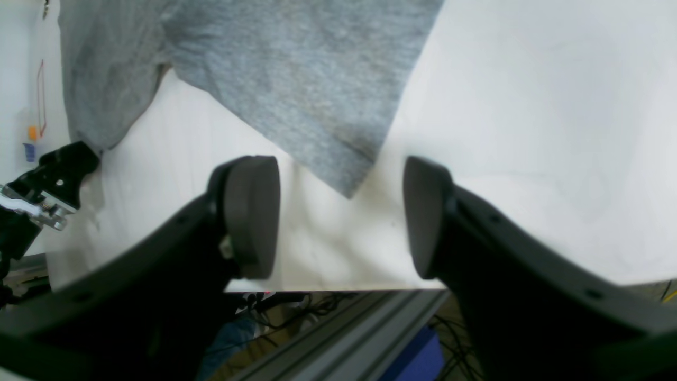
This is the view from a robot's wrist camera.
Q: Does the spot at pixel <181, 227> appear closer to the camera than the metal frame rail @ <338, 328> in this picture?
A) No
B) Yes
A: B) Yes
